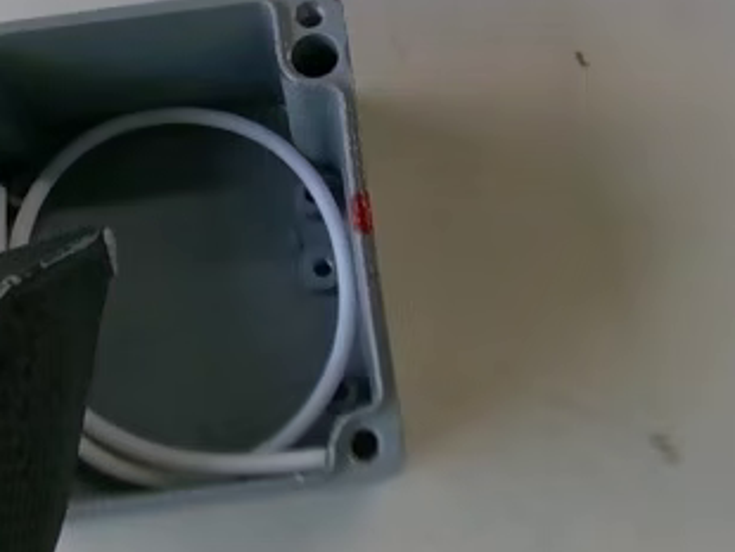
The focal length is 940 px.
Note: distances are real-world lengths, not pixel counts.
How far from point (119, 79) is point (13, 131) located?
2.4cm

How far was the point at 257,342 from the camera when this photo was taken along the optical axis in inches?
6.48

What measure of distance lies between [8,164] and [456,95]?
0.282 feet

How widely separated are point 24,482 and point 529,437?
0.337 ft

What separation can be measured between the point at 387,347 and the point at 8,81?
80 mm

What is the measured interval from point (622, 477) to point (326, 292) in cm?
5.9

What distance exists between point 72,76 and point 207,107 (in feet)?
0.085

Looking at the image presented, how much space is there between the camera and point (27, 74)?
0.154 metres

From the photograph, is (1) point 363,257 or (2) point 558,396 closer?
(1) point 363,257

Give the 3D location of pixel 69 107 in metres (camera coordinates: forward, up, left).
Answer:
(0.166, 0.030, 0.054)

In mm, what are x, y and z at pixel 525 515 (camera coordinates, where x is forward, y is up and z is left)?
(161, -40, -26)

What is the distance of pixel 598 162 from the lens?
177mm

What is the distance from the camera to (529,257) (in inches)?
6.73

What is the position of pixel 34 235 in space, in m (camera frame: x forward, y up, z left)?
(0.170, 0.007, 0.061)

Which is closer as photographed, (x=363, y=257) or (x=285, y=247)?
(x=363, y=257)

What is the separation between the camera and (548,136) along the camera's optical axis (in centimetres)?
17.8

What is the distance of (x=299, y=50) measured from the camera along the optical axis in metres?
0.145

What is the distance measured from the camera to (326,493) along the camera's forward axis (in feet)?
0.528

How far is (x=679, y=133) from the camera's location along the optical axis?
0.178 meters

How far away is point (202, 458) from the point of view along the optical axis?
15.1cm
